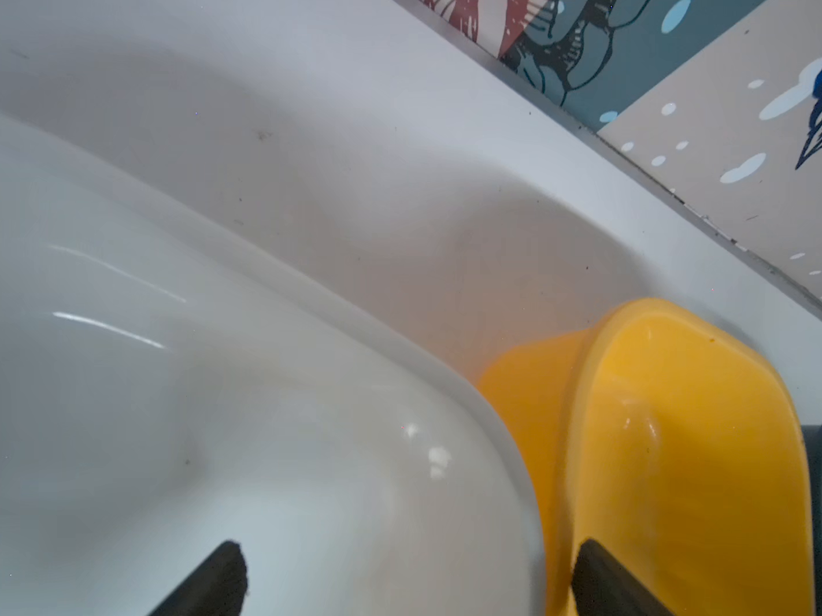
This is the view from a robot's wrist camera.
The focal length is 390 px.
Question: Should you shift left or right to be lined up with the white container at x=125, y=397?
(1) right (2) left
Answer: 2

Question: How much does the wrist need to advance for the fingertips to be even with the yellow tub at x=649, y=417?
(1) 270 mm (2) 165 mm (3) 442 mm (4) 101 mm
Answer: 4

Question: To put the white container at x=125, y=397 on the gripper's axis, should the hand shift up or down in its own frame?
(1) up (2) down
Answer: 1

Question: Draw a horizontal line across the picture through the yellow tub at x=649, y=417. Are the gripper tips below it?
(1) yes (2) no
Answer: 1

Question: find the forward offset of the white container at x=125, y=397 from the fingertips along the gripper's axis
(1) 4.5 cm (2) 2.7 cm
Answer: 2

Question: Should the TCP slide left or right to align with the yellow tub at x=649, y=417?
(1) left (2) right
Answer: 2

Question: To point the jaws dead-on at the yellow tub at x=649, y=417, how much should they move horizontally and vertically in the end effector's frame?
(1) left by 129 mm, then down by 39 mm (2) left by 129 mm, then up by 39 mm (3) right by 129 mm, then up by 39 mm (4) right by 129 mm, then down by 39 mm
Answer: 4

